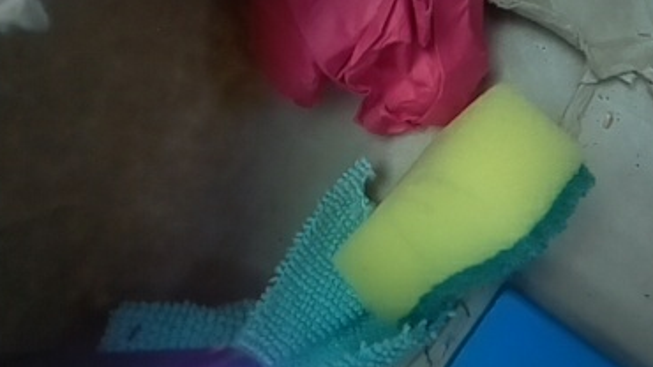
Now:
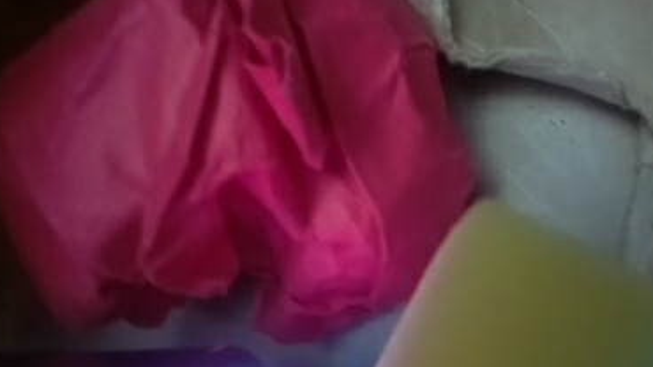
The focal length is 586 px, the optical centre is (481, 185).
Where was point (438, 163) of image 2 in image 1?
[474, 56]
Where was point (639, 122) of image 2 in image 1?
[585, 58]
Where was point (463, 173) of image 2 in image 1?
[483, 64]
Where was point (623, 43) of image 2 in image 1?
[589, 10]
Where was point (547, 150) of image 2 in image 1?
[531, 62]
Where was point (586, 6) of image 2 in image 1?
out of view
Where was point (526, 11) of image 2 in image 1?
out of view
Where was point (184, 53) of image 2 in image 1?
out of view
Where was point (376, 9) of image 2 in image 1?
out of view
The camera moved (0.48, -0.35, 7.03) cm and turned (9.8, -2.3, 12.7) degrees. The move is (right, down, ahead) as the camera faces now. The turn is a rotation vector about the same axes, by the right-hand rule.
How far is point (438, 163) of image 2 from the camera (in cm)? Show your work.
In image 1: (474, 56)
Lens distortion: small
Without the rotation = (474, 56) rotated by (-9.8, 2.3, -12.7) degrees = (481, 159)
Shift in x = 481 − 438 = 43 px
Pixels from centre = 481 − 481 = 0 px
Depth = (focal length × move right − pixels from centre × move ahead) ÷ shift = (586 × 0.48 − 0 × 7.03) ÷ 43 = (281.28 − 0) ÷ 43 = 281.28 ÷ 43 = 6.5 cm
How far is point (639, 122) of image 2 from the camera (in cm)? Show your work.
In image 1: (585, 58)
Lens distortion: small
Without the rotation = (585, 58) rotated by (-9.8, 2.3, -12.7) degrees = (587, 137)
Shift in x = 587 − 639 = -52 px
Pixels from centre = 587 − 481 = 106 px
Depth = (focal length × move right − pixels from centre × move ahead) ÷ shift = (586 × 0.48 − 106 × 7.03) ÷ (-52) = (281.28 − 745.18) ÷ (-52) = -463.9 ÷ (-52) = 8.9 cm
